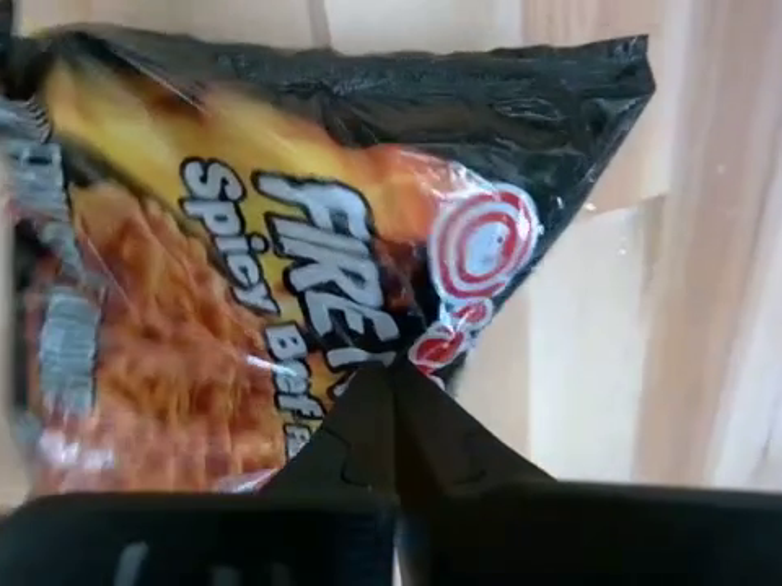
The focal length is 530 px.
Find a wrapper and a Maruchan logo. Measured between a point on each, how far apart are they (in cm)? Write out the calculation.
Wrapper: pixel (292, 210), depth ~ 9.2 cm
Maruchan logo: pixel (487, 228), depth ~ 9.0 cm
Offset in the image plane ~ 3.4 cm
Depth offset = 9.2 - 9.0 = 0.2 cm
Total distance = sqrt(offset in the image plane**2 + depth offset**2) = sqrt(3.4**2 + 0.2**2) = 3.4 cm
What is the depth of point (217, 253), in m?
0.097
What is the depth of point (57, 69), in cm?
8.7
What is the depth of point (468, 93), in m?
0.093
